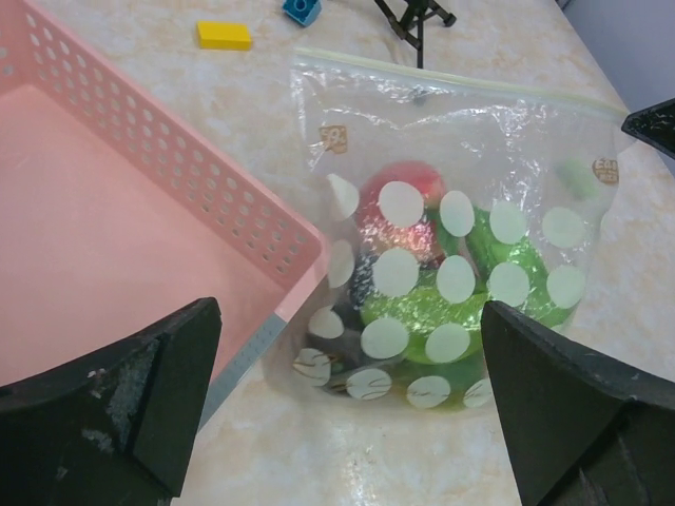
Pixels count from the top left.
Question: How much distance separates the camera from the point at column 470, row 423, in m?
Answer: 0.369m

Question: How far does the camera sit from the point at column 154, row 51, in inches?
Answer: 17.0in

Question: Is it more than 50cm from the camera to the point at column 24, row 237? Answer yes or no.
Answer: no

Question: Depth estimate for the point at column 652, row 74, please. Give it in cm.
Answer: 71.8cm

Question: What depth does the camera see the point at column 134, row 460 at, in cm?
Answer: 9.3cm

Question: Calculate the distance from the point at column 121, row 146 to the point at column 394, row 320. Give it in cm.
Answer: 25.8cm

